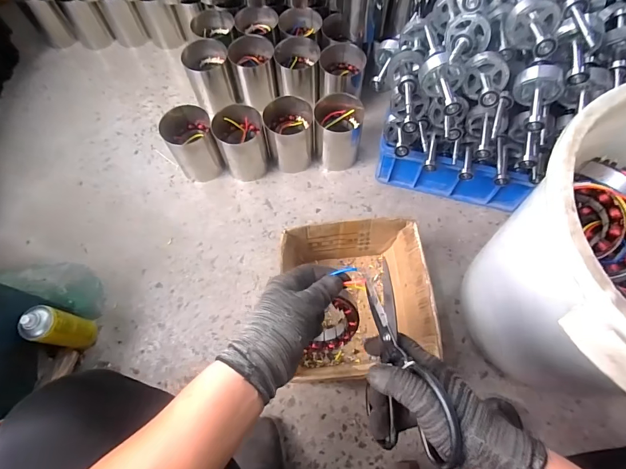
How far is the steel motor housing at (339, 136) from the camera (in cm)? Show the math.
Endpoints: (339, 92), (339, 171)
Real size ≈ 20.1 cm
Apparent size = 171 − 92 = 79 px
Focal length ≈ 370 px
Distance from the camera = focal length × real size / apparent size = 370 × 20.1 / 79 = 94.1 cm
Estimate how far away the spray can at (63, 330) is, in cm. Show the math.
Endpoints: (19, 319), (98, 334)
Real size ≈ 16.1 cm
Apparent size = √((98 − 19)² + (334 − 319)²) = 80 px
Distance from the camera = focal length × real size / apparent size = 370 × 16.1 / 80 = 74.5 cm
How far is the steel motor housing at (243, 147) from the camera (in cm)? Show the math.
Endpoints: (230, 105), (258, 179)
Real size ≈ 20.3 cm
Apparent size = √((258 − 230)² + (179 − 105)²) = 79 px
Distance from the camera = focal length × real size / apparent size = 370 × 20.3 / 79 = 95.1 cm
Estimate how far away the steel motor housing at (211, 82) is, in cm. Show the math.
Endpoints: (197, 39), (224, 107)
Real size ≈ 20.3 cm
Apparent size = √((224 − 197)² + (107 − 39)²) = 73 px
Distance from the camera = focal length × real size / apparent size = 370 × 20.3 / 73 = 102.9 cm
